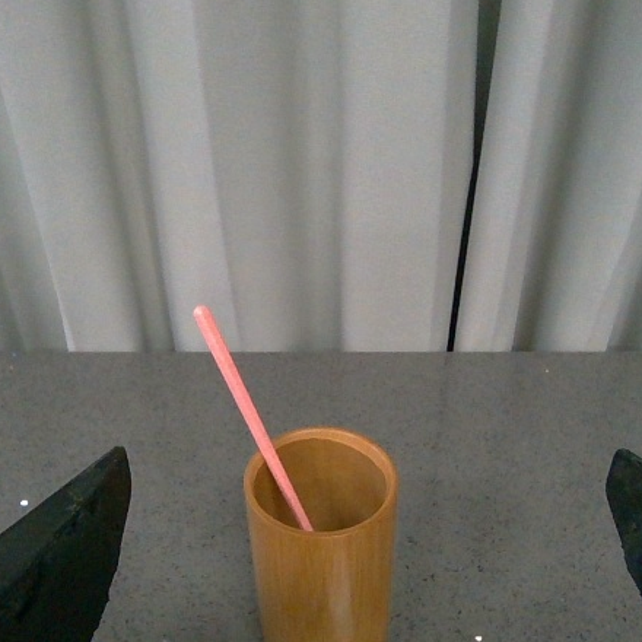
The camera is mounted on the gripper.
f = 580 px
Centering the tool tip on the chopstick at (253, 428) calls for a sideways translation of 4.0 centimetres left.
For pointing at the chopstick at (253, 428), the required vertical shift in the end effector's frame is down.
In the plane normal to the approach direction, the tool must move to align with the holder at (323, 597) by 0.2 centimetres left and 19.6 centimetres down.
